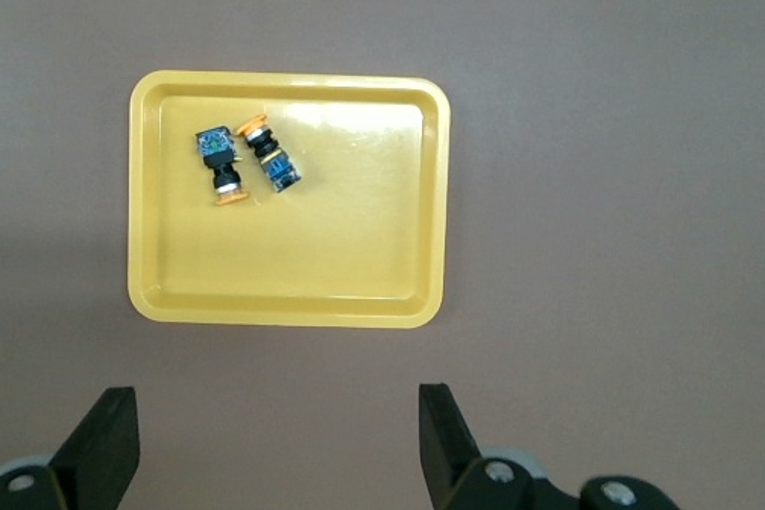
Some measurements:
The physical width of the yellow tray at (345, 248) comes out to 331mm.
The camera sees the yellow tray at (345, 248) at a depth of 645mm.
